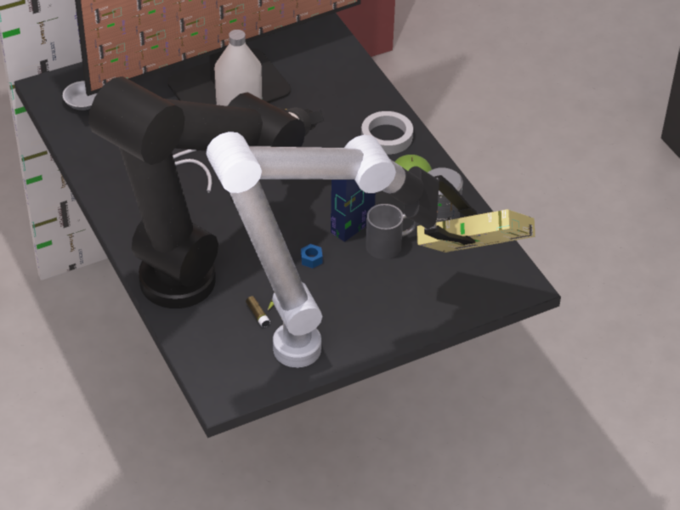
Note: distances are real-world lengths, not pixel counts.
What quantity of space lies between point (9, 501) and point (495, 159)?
1.51 meters

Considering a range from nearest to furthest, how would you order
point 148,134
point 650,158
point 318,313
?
point 148,134
point 318,313
point 650,158

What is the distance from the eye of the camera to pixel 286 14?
3.43 metres

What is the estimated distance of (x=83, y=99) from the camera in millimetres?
3449

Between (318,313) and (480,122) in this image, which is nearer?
(318,313)

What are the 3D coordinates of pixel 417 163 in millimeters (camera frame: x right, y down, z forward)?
(149, -175, 3227)

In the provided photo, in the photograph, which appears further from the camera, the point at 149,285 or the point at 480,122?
the point at 480,122

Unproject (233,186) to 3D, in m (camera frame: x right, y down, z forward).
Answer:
(-0.165, -0.106, 2.593)

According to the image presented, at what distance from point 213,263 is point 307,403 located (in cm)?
68.1

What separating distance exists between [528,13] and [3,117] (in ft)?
4.79

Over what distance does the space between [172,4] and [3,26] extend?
37.6 centimetres

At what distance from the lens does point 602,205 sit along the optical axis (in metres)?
4.13

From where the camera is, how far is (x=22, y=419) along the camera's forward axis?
363.5 centimetres

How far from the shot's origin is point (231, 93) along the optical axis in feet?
10.38

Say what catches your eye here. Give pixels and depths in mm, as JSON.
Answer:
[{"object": "nut", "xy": [312, 252], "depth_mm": 3152}, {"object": "box", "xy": [482, 230], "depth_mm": 2908}]

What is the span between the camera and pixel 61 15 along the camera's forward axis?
3.44m

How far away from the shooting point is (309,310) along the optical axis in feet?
9.43

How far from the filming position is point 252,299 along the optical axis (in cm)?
305.3
